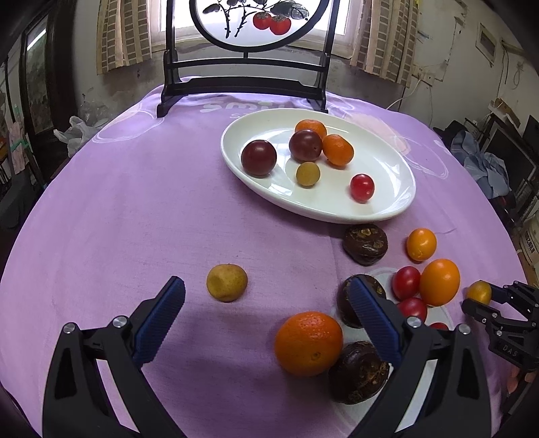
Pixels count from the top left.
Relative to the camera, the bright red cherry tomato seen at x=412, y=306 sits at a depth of 12.0cm.
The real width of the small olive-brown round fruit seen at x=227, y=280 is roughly 2.9cm.
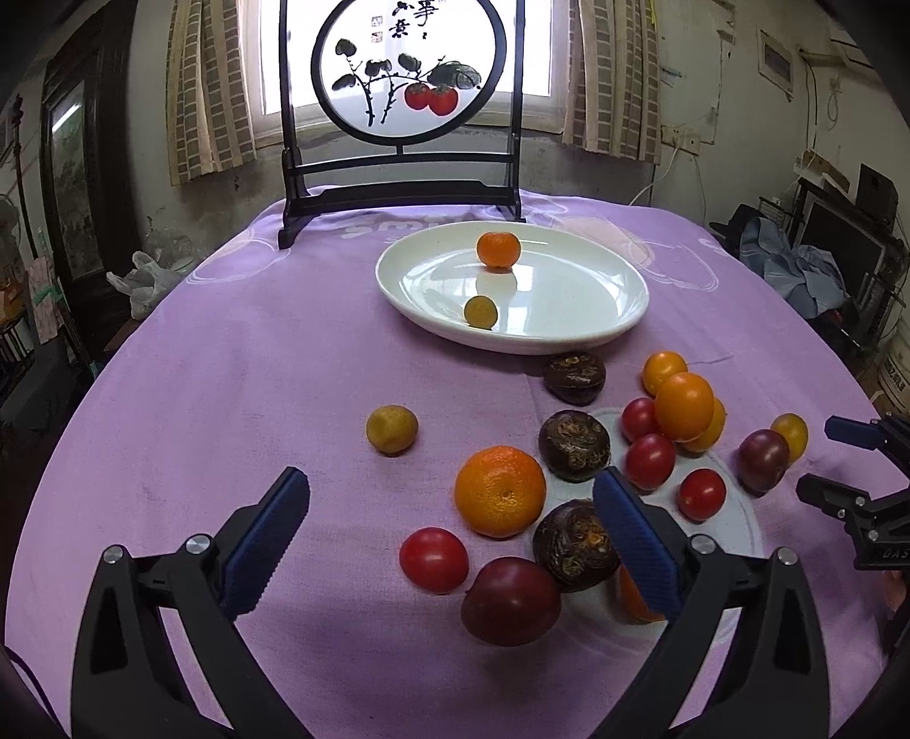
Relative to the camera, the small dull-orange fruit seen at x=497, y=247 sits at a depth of 32.8cm.
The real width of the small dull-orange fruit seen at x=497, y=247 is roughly 4.5cm.
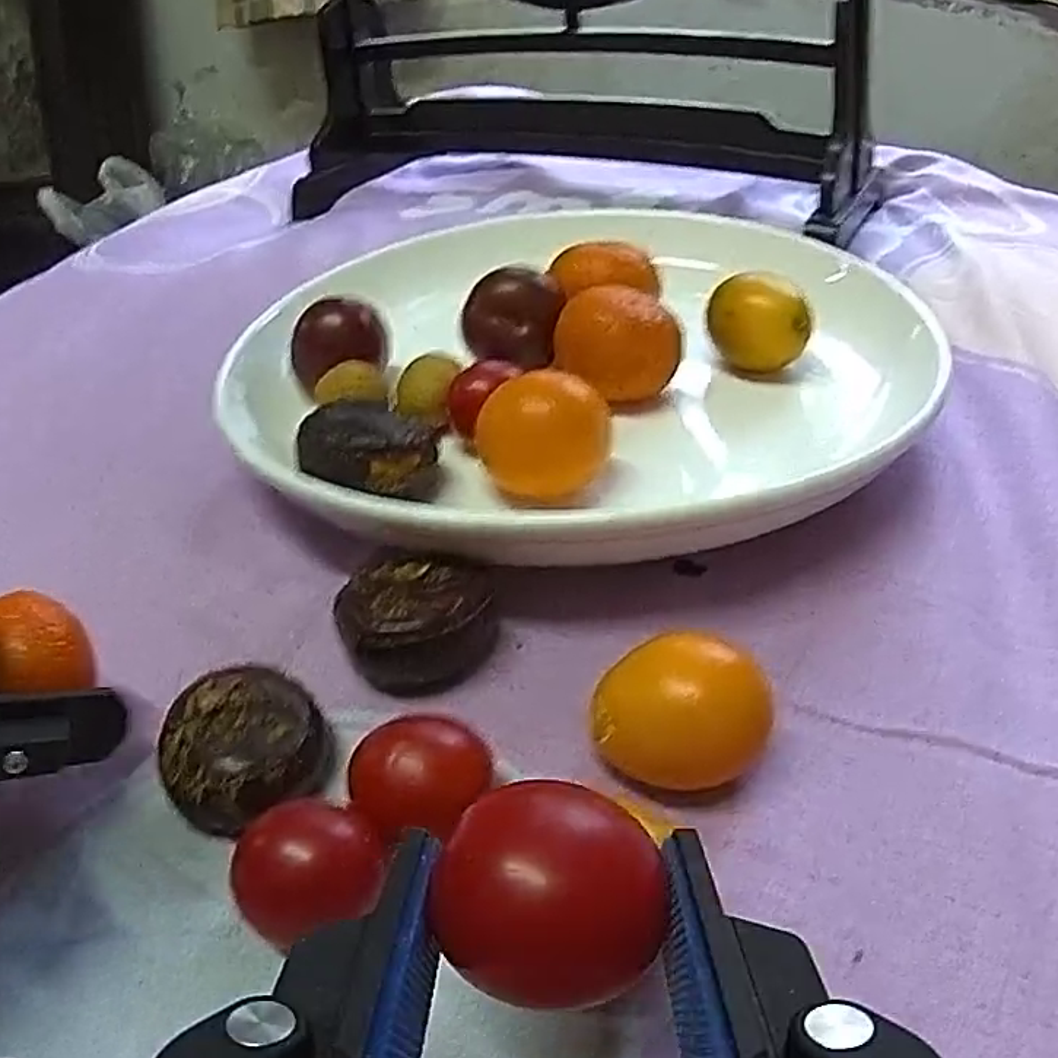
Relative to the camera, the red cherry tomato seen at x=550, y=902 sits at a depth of 10.4cm.
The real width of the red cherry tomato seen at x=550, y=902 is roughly 3.0cm.
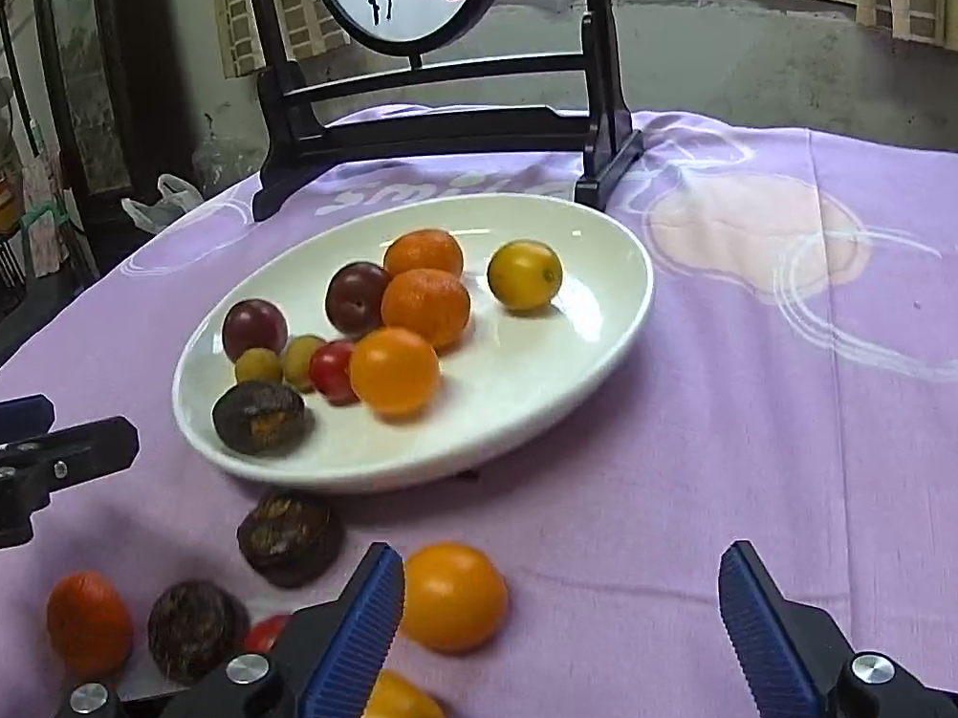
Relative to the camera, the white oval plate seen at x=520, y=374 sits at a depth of 27.2cm.
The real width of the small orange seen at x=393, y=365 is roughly 3.9cm.
